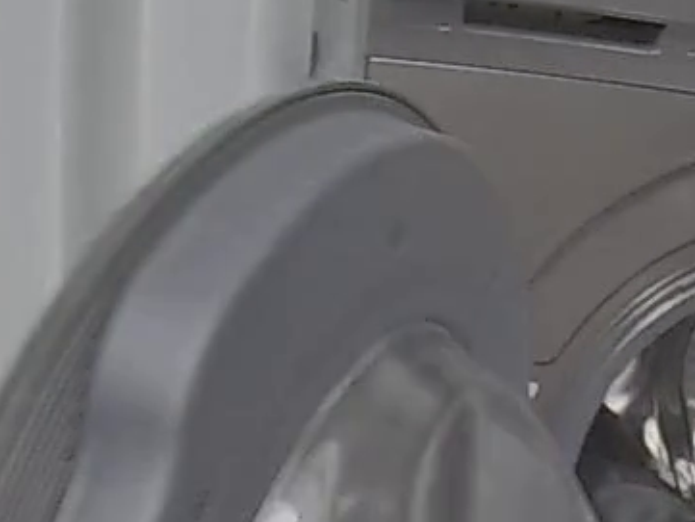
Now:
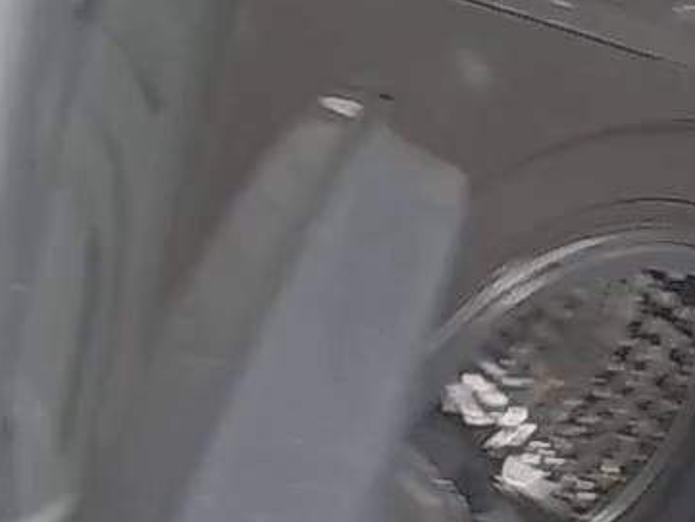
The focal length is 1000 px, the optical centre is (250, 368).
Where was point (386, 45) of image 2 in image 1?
[484, 122]
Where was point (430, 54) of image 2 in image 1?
[525, 122]
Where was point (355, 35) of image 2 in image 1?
[462, 115]
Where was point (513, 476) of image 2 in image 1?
out of view
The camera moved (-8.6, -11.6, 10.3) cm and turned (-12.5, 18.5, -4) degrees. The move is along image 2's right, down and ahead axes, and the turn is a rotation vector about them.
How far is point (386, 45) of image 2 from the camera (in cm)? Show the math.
Same point in image 1: (484, 122)
Lens distortion: too large to triangulate
Estimated depth ≈ 42.0 cm
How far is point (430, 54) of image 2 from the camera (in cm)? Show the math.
Same point in image 1: (525, 122)
Lens distortion: too large to triangulate
Estimated depth ≈ 42.7 cm
